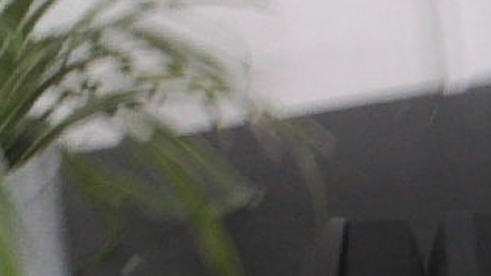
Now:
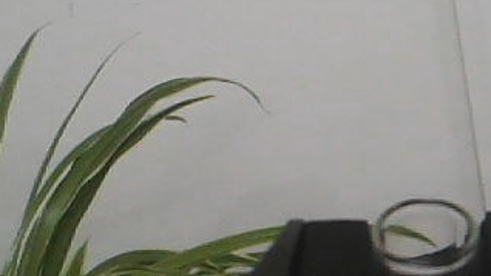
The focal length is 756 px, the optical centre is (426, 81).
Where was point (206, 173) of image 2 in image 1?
[161, 2]
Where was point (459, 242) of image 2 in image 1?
on the gripper
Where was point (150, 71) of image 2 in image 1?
out of view
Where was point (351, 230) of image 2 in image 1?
on the gripper
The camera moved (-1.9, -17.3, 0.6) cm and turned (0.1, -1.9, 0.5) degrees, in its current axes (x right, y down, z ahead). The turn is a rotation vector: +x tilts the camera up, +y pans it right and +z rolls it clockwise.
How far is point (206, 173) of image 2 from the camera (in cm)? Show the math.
Same point in image 1: (161, 2)
Lens distortion: small
With the camera's turn undone = (161, 2) rotated by (-0.1, 1.9, -0.5) degrees = (188, 6)
Shift in y = 6 - 173 = -167 px
Pixels from centre = 6 - 81 = -75 px
Depth = (focal length * move down - pixels from centre * move ahead) / shift = (756 * (-17.3) - (-75) * 0.6) / (-167) = (-13078.8 - (-45)) / (-167) = -13033.8 / (-167) = 78.0 cm
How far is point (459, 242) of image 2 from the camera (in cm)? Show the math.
Same point in image 1: it moves with the camera, so can't triangulate
Estimated depth: about 10.8 cm
